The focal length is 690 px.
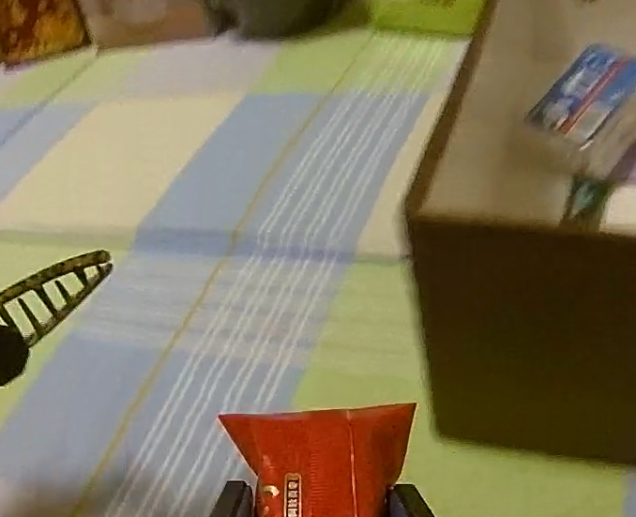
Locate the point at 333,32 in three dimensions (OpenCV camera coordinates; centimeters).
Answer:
(1.4, -20.3, 60.8)

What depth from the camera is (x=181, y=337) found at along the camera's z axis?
35.8cm

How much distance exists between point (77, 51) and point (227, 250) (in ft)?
1.402

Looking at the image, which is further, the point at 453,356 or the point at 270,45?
the point at 270,45

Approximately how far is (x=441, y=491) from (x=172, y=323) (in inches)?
6.86

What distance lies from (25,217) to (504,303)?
383 mm

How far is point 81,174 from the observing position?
508mm

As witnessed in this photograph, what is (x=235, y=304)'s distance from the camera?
369mm

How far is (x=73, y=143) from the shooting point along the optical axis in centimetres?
55.1

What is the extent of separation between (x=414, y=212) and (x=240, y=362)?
158 millimetres

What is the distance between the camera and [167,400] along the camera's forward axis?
0.325 metres

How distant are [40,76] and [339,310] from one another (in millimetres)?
498

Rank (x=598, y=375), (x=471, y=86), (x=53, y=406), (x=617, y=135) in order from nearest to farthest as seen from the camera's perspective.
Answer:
(x=598, y=375) < (x=471, y=86) < (x=53, y=406) < (x=617, y=135)

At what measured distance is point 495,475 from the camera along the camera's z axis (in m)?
0.263

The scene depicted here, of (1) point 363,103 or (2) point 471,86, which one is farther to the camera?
(1) point 363,103

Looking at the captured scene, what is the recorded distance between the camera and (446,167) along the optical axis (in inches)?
9.46

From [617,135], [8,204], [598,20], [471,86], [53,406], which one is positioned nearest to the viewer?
[471,86]

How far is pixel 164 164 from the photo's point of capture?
19.30 inches

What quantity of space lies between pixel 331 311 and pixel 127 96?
345 millimetres

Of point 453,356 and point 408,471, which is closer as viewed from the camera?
point 453,356

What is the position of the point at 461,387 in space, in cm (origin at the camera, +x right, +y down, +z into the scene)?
(5.3, 4.7, 25.2)

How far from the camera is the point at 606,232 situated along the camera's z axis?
7.25 inches

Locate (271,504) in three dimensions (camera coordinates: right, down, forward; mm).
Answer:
(-9, 47, 130)
